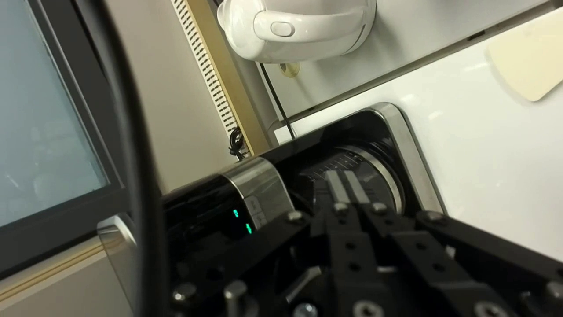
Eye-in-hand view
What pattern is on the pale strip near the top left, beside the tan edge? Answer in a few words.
A row of small dark slots
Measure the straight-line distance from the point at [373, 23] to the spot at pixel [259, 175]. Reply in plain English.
Roughly 41.9 centimetres in a straight line.
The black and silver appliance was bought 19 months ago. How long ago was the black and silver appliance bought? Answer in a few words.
19 months ago
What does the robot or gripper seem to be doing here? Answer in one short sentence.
It seems to be reaching toward a black and silver appliance on a white surface.
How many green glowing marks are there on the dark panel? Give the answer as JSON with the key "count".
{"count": 2}
